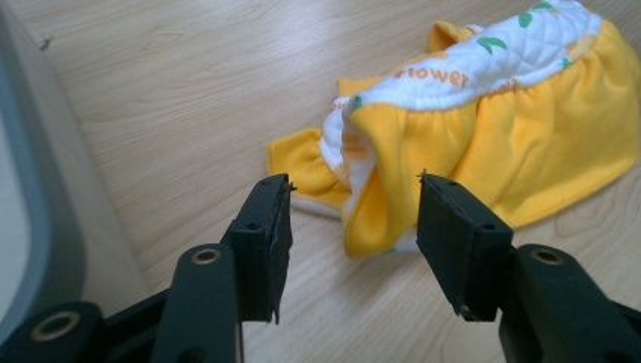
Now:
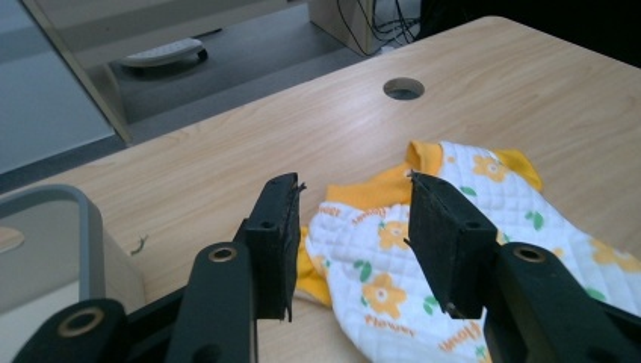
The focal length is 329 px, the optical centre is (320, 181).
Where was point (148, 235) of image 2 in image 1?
[54, 36]
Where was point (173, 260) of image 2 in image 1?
[87, 56]
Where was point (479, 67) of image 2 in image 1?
out of view
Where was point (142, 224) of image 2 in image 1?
[45, 29]
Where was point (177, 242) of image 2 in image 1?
[91, 42]
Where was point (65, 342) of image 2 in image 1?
on the gripper
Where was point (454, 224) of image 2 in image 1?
on the gripper
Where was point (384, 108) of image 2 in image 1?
out of view
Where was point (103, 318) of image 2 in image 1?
on the gripper
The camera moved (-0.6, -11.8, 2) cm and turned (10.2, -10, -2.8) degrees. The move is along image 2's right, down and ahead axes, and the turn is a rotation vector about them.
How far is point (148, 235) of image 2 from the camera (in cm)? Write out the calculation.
Match in image 1: (54, 36)
Lens distortion: small
With the camera's turn undone = (54, 36) rotated by (-10.2, 10, 2.8) degrees = (154, 104)
Disparity in y = 104 - 235 = -131 px
Pixels from centre = 104 - 181 = -77 px
Depth = (focal length * move down - pixels from centre * move ahead) / disparity = (329 * (-11.8) - (-77) * 2) / (-131) = (-3882.2 - (-154)) / (-131) = -3728.2 / (-131) = 28.5 cm
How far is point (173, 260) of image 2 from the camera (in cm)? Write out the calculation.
Match in image 1: (87, 56)
Lens distortion: small
With the camera's turn undone = (87, 56) rotated by (-10.2, 10, 2.8) degrees = (177, 120)
Disparity in y = 120 - 260 = -140 px
Pixels from centre = 120 - 181 = -61 px
Depth = (focal length * move down - pixels from centre * move ahead) / disparity = (329 * (-11.8) - (-61) * 2) / (-140) = (-3882.2 - (-122)) / (-140) = -3760.2 / (-140) = 26.9 cm
